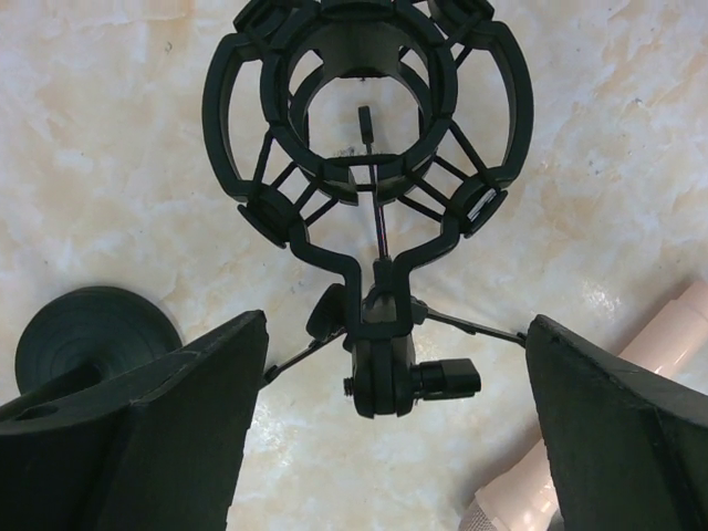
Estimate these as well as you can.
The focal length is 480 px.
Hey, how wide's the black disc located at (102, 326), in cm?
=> 5.5 centimetres
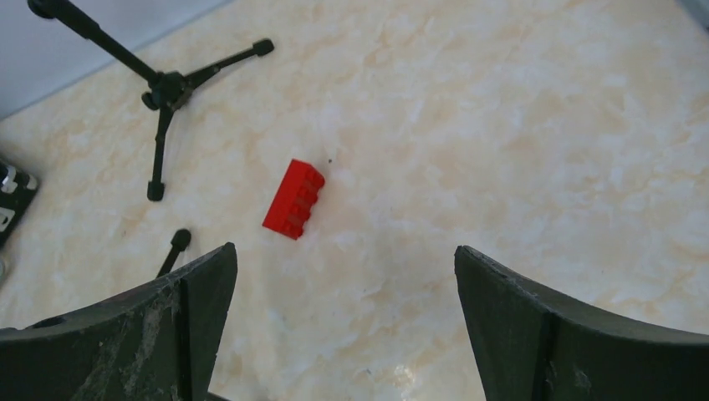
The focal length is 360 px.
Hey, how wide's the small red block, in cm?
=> 3.2 centimetres
